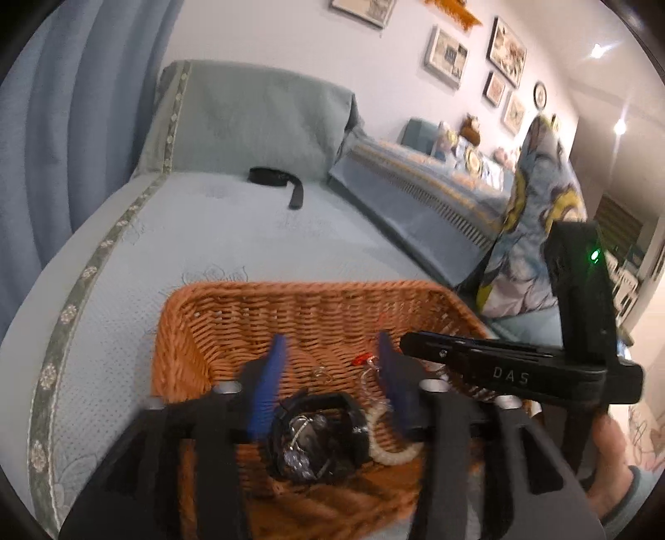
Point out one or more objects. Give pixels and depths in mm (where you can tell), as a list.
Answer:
- small silver earring (322,376): 205 mm
- cream beaded bracelet (391,451)
- orange wicker basket (249,308): 203 mm
- black strap (277,181): 777 mm

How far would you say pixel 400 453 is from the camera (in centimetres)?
14.6

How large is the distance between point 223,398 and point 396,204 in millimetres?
654

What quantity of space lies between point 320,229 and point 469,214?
0.32 metres

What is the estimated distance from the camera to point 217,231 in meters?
0.40

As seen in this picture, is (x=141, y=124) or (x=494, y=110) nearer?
(x=141, y=124)

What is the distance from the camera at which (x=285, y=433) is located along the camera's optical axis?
0.13m

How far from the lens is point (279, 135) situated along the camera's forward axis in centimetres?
83.0

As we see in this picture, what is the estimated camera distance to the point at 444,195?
21.03 inches

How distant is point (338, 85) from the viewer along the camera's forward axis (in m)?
0.87

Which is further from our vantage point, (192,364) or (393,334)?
(393,334)

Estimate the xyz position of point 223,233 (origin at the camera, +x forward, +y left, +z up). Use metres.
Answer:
(0.404, 0.184, 0.071)

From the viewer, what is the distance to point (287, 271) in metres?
0.35

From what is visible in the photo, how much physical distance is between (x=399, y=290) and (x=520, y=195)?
1.000ft

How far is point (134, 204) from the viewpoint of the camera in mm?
427

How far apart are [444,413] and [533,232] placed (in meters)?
0.41

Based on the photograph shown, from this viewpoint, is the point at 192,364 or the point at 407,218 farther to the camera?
the point at 407,218

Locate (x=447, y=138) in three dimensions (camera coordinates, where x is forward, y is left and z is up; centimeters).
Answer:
(100.6, -55.1, 64.8)
